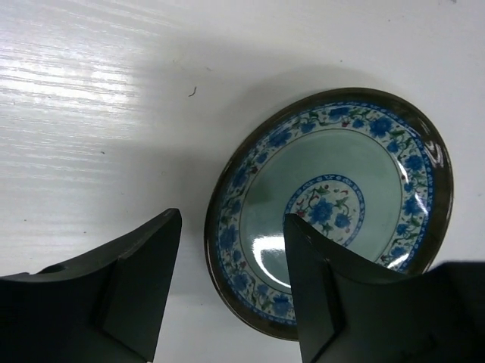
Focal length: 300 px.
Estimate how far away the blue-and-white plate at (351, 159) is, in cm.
16.4
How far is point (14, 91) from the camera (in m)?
0.125
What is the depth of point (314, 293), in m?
0.085
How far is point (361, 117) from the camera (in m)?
0.158
